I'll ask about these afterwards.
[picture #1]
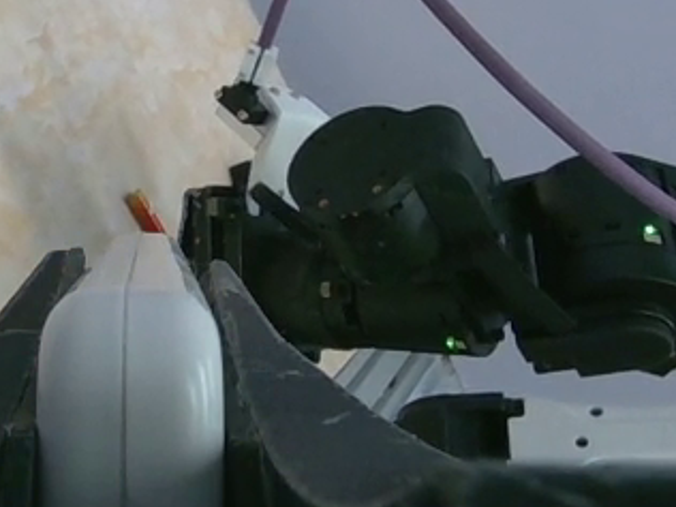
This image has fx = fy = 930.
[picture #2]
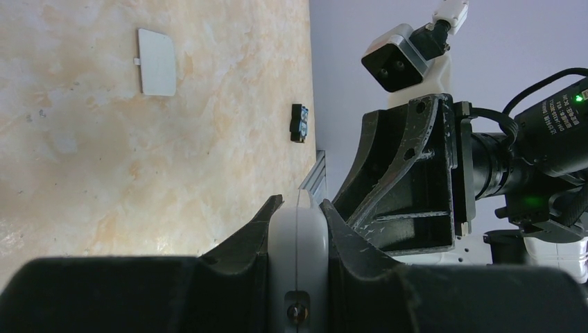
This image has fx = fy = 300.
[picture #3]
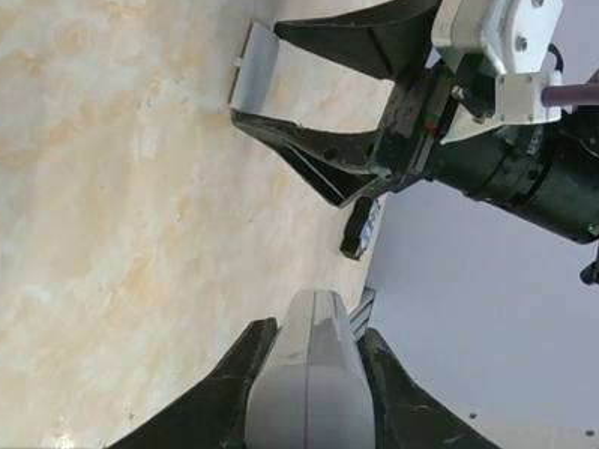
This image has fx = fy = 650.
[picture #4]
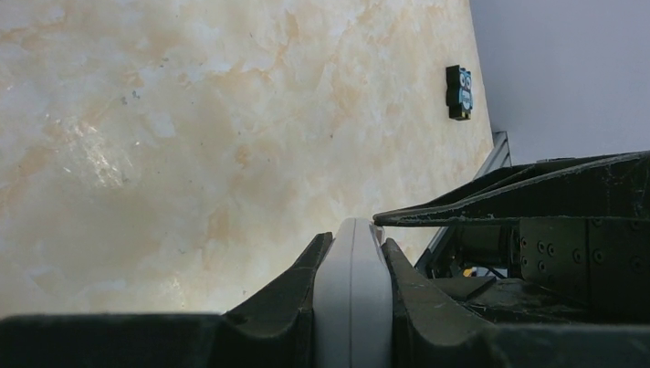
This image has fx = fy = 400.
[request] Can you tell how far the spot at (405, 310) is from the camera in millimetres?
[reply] The distance from the camera to the spot at (405, 310) comes out to 84 mm.
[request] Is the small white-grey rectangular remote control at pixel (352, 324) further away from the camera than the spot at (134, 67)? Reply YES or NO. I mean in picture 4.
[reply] NO
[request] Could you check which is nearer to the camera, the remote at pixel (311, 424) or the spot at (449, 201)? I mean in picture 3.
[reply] Depth-wise, of the remote at pixel (311, 424) and the spot at (449, 201), the nearer is the remote at pixel (311, 424).
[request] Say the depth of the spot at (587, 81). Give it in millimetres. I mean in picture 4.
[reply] The estimated depth of the spot at (587, 81) from the camera is 614 mm.
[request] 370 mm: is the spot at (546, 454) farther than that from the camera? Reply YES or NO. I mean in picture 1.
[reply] YES
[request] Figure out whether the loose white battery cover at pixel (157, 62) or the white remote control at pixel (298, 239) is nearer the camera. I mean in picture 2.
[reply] Between the white remote control at pixel (298, 239) and the loose white battery cover at pixel (157, 62), the one that comes first in depth is the white remote control.
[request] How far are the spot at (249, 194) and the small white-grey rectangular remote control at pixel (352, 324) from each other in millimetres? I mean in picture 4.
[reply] In the real scene, the spot at (249, 194) and the small white-grey rectangular remote control at pixel (352, 324) are separated by 202 mm, point to point.
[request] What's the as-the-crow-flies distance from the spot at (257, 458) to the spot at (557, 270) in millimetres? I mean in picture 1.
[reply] The distance of the spot at (257, 458) from the spot at (557, 270) is about 324 mm.
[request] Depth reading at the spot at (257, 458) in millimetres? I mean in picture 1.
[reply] The camera is separated from the spot at (257, 458) by 81 mm.
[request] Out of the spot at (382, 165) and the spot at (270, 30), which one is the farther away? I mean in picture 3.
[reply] Between the spot at (382, 165) and the spot at (270, 30), the one lying at greater depth is the spot at (270, 30).
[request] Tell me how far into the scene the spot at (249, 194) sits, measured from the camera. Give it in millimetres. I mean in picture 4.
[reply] The range from the camera to the spot at (249, 194) is 270 mm.
